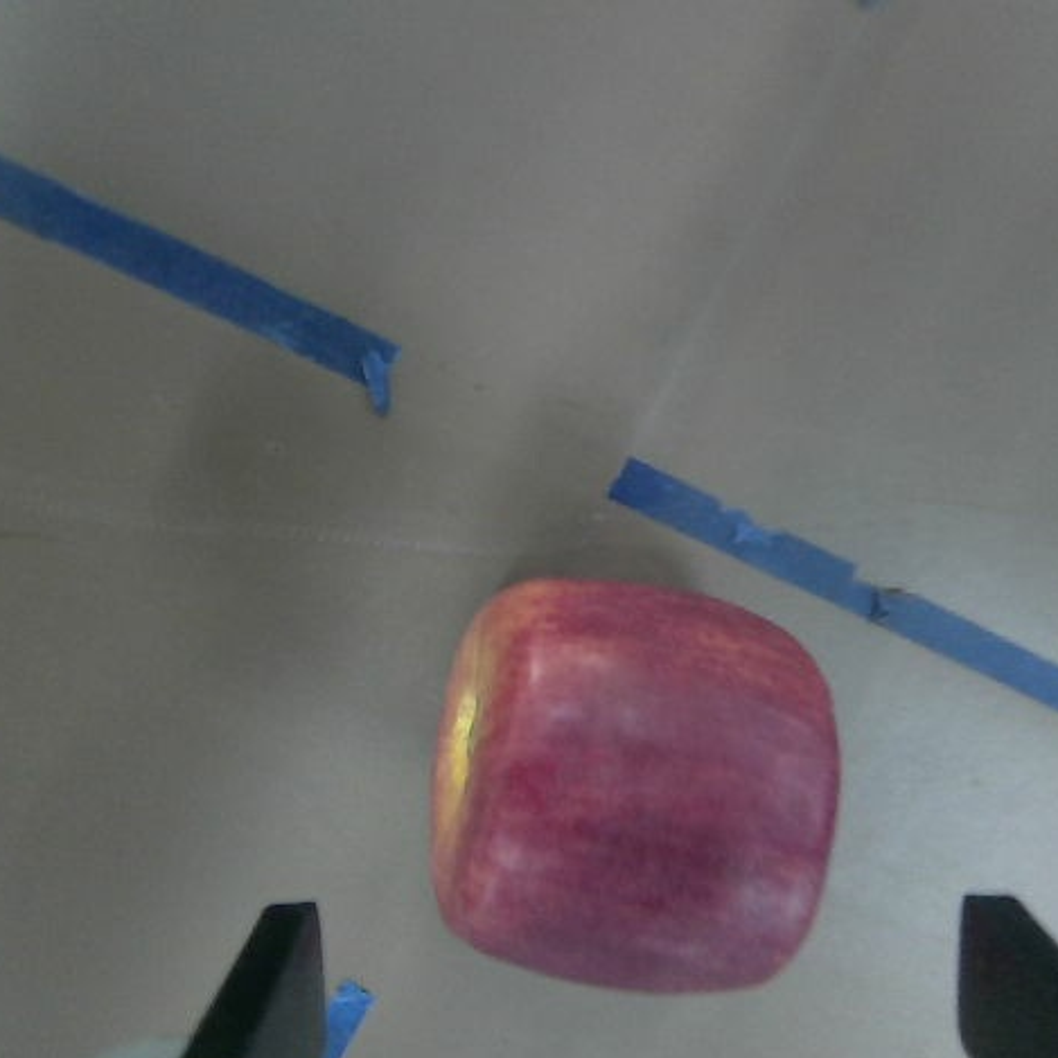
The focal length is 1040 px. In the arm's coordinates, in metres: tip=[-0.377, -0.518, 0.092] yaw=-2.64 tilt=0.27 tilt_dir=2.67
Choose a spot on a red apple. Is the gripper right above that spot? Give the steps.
Red apple: at (632, 817)
Spot straight below the gripper: (595, 813)
Gap right in the picture: about 0.007 m
Gap up in the picture: about -0.002 m
Picture right, in the arm's axes = (cos(yaw), sin(yaw)) = (cos(-2.64), sin(-2.64)) = (-0.877, -0.481)
Picture up, in the arm's axes = (-sin(yaw), cos(yaw)) = (0.481, -0.877)
Move = gap right * picture right + gap up * picture up = 0.007 * (-0.877, -0.481) + (-0.002) * (0.481, -0.877) = (-0.007, -0.002) m
New position = tip + move = (-0.377, -0.518) + (-0.007, -0.002) = (-0.384, -0.520) m
Length of the move = sqrt((-0.007)^2 + (-0.002)^2) = 0.007 m
Lined up (within 0.02 m)? 0.007 < 0.02, so yes
